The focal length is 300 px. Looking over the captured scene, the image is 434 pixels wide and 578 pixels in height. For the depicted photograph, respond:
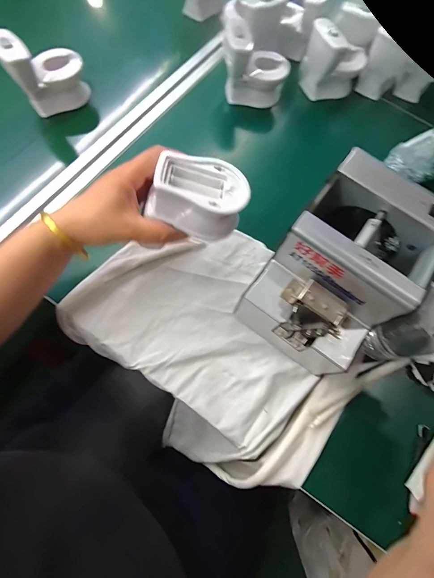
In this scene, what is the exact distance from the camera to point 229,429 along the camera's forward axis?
0.34 m

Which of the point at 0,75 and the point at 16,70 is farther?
the point at 0,75

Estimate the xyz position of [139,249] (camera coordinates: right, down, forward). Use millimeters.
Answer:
(-102, -52, 394)

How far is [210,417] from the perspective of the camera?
34.1 centimetres

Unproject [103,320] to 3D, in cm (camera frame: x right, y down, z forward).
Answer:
(-13.8, 3.9, 36.6)

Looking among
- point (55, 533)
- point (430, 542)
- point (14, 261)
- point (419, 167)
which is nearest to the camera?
point (55, 533)

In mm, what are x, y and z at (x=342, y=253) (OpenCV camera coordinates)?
(110, -32, 263)

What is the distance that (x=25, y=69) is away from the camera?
391 mm

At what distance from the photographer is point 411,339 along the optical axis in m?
0.34

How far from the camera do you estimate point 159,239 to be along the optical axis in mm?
302

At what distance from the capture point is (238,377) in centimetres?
35.8

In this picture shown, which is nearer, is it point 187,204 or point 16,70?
point 187,204

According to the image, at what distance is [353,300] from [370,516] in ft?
0.77

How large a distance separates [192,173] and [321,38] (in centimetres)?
34.4

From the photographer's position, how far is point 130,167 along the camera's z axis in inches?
11.44

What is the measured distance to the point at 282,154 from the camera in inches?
19.90

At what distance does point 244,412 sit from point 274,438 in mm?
42

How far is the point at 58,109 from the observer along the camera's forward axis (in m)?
0.47

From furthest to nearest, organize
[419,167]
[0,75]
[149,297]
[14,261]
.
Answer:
[0,75]
[419,167]
[149,297]
[14,261]

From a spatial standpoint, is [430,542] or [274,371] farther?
[274,371]

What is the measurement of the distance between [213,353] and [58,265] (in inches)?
7.80

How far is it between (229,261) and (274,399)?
7.21 inches

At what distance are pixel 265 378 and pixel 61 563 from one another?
0.777 ft
